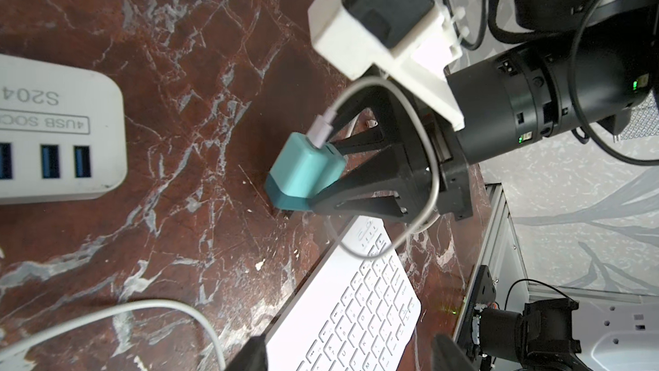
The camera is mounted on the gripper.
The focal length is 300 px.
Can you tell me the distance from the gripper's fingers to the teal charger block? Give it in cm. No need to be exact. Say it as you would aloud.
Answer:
twelve centimetres
